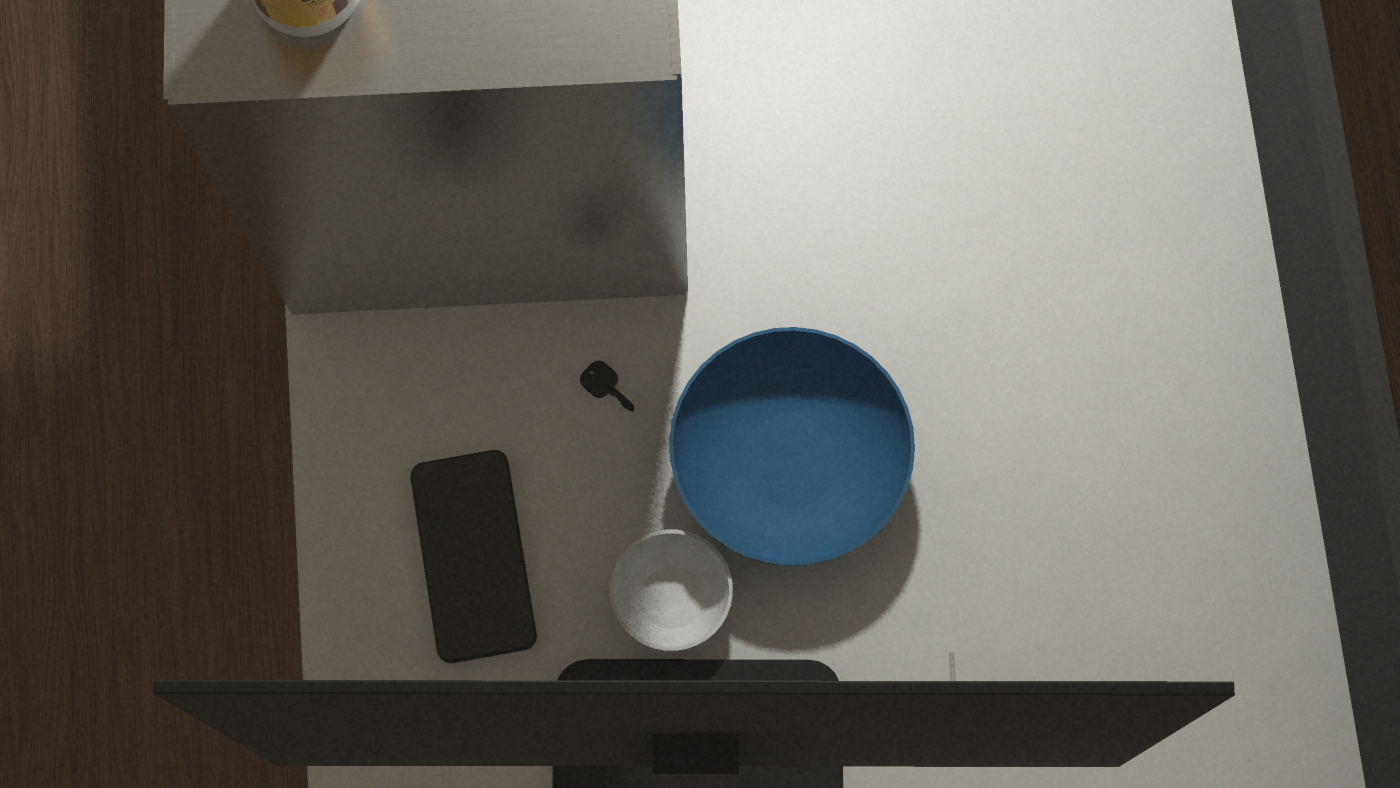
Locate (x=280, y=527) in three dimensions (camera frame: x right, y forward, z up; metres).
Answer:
(-0.444, 2.401, -0.141)

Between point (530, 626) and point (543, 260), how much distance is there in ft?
0.93

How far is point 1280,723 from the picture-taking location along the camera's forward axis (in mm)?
1734

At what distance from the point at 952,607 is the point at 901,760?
0.18 meters

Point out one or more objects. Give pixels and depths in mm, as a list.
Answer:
- phone [473, 556]: 1763 mm
- key [603, 383]: 1805 mm

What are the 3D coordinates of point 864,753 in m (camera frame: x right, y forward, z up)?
(0.114, 1.568, -0.249)

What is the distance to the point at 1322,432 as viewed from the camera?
1748mm

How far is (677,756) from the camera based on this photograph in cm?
145.1

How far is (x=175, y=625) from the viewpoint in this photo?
2374 mm

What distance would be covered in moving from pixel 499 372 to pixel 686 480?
0.18 metres

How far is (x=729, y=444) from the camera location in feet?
5.87

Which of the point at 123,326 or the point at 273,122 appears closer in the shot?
the point at 273,122

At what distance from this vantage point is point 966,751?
1.55 metres

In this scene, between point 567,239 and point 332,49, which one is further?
point 567,239

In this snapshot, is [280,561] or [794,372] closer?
[794,372]

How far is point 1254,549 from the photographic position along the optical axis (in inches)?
69.68

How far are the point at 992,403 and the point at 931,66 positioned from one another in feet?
0.96

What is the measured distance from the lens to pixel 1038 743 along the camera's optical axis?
4.953 ft
